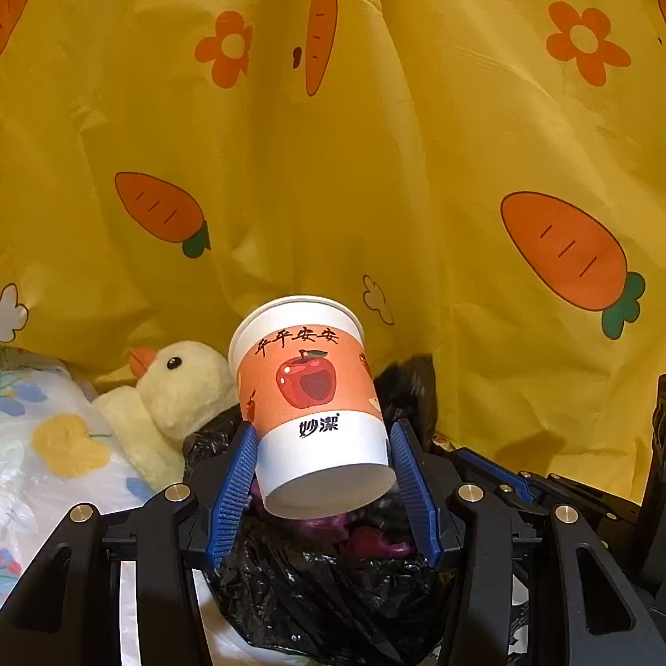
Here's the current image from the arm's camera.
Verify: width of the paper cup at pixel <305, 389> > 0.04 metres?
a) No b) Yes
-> b
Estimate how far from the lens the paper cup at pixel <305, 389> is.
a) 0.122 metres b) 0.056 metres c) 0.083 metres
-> a
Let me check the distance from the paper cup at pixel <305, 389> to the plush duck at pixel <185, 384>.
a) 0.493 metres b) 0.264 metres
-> b
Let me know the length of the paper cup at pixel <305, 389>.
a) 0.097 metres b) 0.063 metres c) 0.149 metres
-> a
